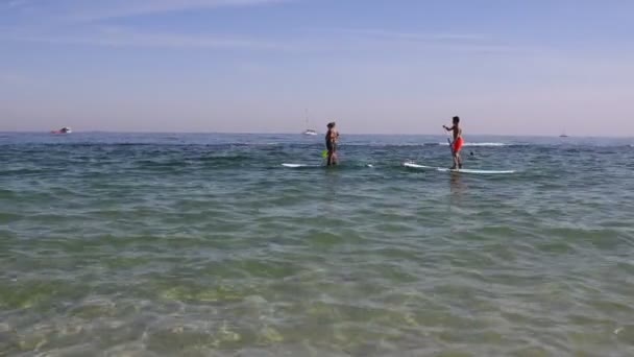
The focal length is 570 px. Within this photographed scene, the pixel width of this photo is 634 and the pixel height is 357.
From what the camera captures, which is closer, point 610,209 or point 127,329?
point 127,329

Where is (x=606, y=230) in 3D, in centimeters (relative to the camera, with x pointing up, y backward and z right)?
(-101, -1106, 564)

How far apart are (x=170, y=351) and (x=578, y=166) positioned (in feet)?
99.7

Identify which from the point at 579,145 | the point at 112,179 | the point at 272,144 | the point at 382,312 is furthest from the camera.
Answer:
the point at 579,145

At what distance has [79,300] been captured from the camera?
6680mm

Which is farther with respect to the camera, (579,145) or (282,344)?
(579,145)

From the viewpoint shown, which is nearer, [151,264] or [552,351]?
[552,351]

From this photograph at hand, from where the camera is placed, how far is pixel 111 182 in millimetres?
19203

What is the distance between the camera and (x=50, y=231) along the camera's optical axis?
1055 centimetres

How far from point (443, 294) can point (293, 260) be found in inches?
99.1

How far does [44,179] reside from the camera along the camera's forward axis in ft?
65.4

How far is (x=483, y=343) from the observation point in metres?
5.51

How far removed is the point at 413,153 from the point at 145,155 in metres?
20.6

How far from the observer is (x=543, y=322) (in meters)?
6.09

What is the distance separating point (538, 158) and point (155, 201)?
105 feet

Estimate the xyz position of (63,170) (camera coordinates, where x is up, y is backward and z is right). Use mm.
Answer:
(326, -23688, -10596)

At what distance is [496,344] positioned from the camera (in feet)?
18.0

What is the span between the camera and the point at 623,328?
19.4 feet

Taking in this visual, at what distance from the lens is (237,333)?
18.9ft

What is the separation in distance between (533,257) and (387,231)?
9.49 feet

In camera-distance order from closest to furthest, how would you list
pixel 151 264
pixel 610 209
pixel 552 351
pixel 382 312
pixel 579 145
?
pixel 552 351 → pixel 382 312 → pixel 151 264 → pixel 610 209 → pixel 579 145

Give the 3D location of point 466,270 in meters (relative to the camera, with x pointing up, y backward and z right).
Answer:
(-1.31, -8.05, 2.12)

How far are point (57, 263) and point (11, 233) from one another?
2.76 meters
